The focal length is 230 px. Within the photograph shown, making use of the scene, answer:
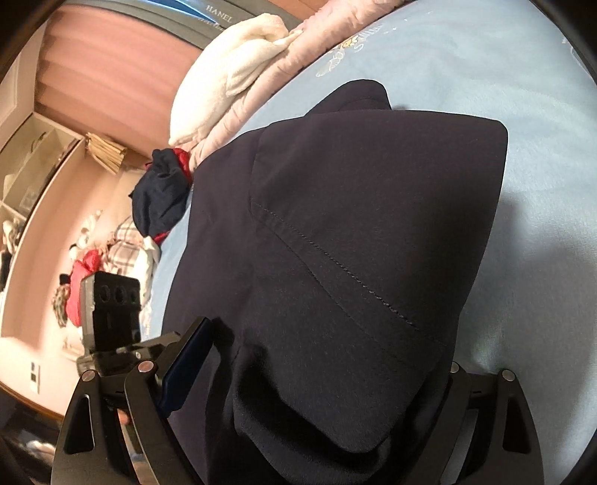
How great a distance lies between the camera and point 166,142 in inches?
41.02

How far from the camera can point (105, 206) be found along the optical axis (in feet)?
3.14

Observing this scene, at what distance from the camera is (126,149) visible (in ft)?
3.18

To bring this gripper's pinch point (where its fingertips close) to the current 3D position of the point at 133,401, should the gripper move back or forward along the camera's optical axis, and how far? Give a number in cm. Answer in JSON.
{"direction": "back", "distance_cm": 8.1}

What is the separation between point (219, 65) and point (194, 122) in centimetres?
18.2

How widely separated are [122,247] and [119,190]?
20.56 inches

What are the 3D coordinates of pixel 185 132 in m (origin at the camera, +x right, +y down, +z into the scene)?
(-0.330, -0.352, 0.543)

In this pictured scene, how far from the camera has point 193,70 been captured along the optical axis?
423mm

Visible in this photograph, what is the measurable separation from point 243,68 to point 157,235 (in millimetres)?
539

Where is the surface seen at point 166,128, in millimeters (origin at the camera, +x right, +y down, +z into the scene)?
(-725, -688, 970)

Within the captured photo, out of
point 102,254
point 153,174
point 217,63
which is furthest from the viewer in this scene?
point 102,254

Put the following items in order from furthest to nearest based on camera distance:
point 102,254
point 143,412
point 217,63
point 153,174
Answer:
point 102,254 → point 153,174 → point 217,63 → point 143,412

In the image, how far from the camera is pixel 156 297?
1.665 ft

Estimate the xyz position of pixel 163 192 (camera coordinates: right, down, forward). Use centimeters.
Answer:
(-37.6, -17.0, 54.5)

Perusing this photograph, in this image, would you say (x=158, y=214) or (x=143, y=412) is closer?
(x=143, y=412)

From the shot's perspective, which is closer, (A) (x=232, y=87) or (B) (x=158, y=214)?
(A) (x=232, y=87)

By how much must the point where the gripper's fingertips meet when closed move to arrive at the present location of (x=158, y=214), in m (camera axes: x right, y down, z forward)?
(-0.418, -0.153, 0.456)

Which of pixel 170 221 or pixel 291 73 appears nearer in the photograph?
pixel 291 73

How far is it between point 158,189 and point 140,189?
9.0 cm

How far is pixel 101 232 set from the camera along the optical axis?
0.87m

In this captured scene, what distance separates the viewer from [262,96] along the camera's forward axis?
1.393 feet

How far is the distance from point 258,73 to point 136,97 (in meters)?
0.93

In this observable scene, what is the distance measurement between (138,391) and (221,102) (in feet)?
1.93

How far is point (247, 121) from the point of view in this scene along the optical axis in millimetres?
437

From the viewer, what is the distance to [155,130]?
0.96 meters

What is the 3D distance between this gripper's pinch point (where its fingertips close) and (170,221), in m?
0.61
